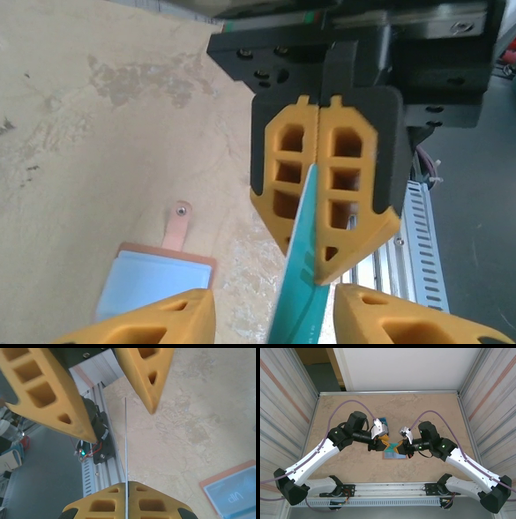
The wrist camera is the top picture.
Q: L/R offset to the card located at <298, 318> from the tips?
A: Right: 0.9 centimetres
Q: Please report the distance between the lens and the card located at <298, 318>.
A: 11.1 centimetres
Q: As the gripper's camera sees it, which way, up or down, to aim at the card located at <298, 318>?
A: Down
